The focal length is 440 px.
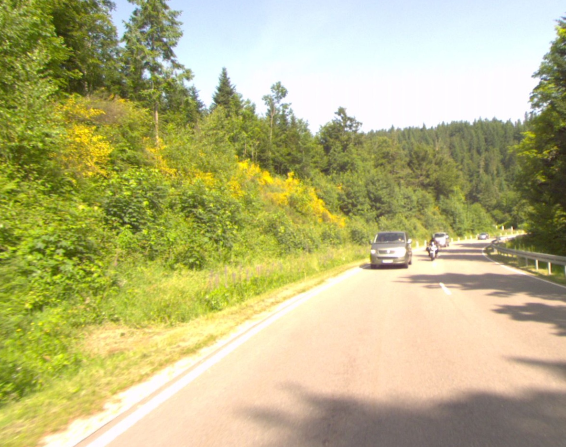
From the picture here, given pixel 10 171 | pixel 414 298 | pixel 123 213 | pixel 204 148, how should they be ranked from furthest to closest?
pixel 204 148
pixel 123 213
pixel 10 171
pixel 414 298

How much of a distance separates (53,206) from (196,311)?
479 centimetres

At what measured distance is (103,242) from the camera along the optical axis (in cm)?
1320

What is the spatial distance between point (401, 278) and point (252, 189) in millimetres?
17699

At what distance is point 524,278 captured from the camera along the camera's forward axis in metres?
15.1

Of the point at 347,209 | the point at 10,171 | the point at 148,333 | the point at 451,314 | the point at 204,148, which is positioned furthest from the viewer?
the point at 347,209

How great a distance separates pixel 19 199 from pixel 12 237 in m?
2.38

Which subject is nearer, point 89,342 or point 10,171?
point 89,342

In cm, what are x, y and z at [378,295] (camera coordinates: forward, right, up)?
(1228, 283, -209)

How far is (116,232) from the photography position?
1410 centimetres

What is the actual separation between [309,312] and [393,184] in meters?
58.9

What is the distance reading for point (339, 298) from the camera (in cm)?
1200

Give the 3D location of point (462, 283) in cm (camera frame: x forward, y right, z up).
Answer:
(1430, 634, -210)

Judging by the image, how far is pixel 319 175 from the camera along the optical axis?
69607mm

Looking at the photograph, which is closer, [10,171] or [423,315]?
[423,315]

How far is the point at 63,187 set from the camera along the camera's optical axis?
15053mm

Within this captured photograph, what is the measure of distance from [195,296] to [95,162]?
5051mm

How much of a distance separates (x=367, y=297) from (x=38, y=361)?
7.46 meters

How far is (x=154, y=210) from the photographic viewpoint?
1574 cm

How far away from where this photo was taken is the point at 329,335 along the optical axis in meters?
7.52

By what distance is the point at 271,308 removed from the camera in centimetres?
1079

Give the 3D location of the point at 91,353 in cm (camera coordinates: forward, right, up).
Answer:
(868, -329, -236)

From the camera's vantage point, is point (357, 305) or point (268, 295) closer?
point (357, 305)
